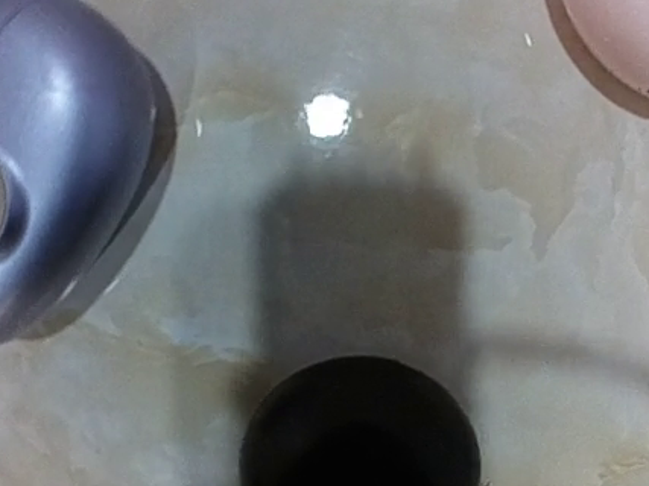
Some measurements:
Q1. Which one is less deep in the scene, the closed blue-grey case at <5, 167> or the surface at <307, 201>?
A1. the closed blue-grey case at <5, 167>

Q2. Let me know the depth of the surface at <452, 442>. Use meters.
A2. 0.078 m

Q3. Kindly provide the distance between the black charging case at <360, 442> and the closed blue-grey case at <5, 167>. Use meters.
A3. 0.065 m

Q4. Find the real distance, not the image one, between the surface at <423, 187> and the surface at <212, 135>. Use meters.
A4. 0.038 m

Q5. Estimate how far the surface at <540, 328> lies from the surface at <307, 201> in the physical scene. Use meters.
A5. 0.049 m

Q6. Estimate the distance between the camera and the black charging case at <360, 442>. Use meters.
A6. 0.074 m

